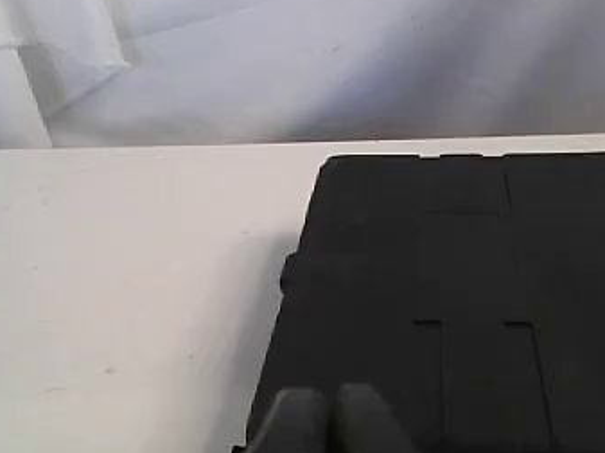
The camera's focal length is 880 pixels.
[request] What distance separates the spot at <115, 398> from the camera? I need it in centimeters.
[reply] 43.8 cm
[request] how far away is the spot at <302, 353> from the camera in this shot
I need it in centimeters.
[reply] 34.7 cm
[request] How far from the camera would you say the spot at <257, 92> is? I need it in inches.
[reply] 33.9 in
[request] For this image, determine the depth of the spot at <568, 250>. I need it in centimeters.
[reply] 40.1 cm
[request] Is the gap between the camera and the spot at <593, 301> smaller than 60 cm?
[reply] Yes
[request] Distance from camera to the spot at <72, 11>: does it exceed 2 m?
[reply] No
